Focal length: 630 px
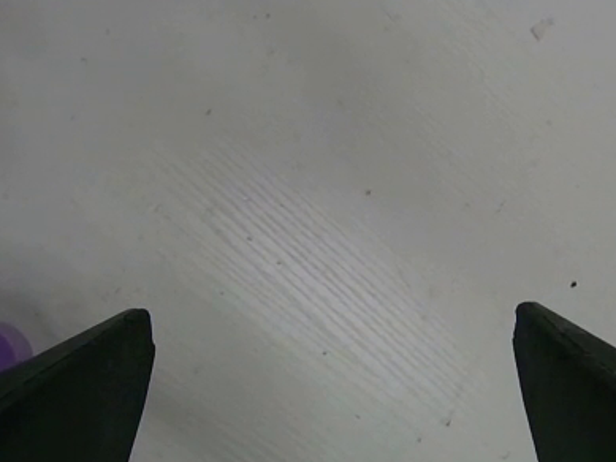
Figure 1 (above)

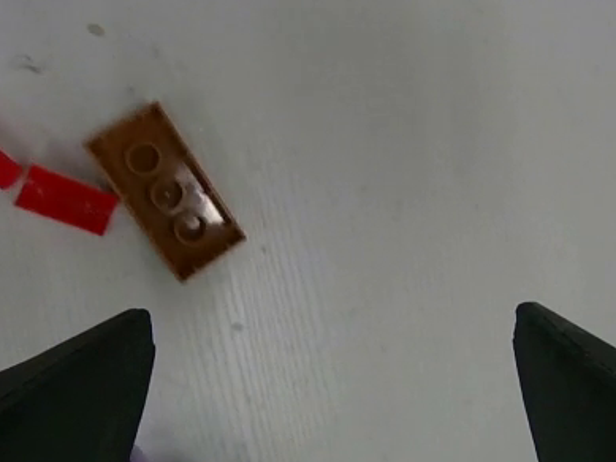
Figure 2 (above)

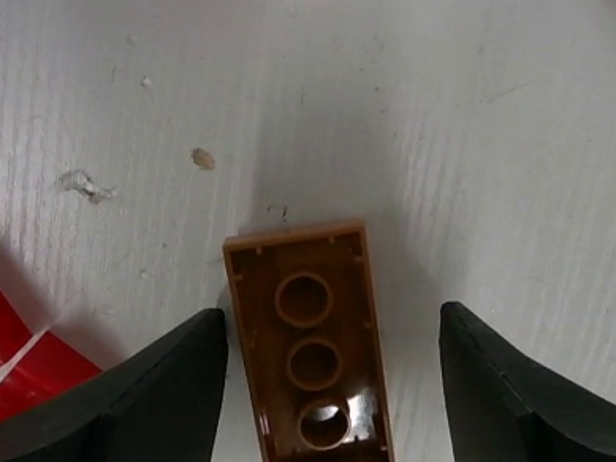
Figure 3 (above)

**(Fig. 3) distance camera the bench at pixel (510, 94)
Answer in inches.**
Approximately 5.8 inches.

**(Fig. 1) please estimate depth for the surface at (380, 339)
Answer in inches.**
It's about 12.2 inches away.

